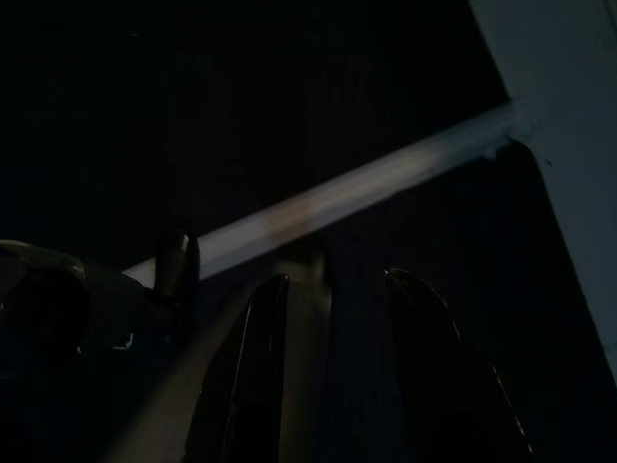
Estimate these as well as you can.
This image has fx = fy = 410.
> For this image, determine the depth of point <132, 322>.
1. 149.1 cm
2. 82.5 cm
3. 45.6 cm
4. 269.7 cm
3. 45.6 cm
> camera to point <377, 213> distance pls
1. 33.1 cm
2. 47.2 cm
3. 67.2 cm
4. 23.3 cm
3. 67.2 cm
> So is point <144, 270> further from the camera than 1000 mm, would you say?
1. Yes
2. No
2. No
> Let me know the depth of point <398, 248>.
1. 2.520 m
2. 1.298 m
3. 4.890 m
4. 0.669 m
4. 0.669 m
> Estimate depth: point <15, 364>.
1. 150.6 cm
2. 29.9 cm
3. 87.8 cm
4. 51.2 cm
2. 29.9 cm
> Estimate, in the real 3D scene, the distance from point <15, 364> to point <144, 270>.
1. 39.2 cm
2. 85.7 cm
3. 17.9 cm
1. 39.2 cm
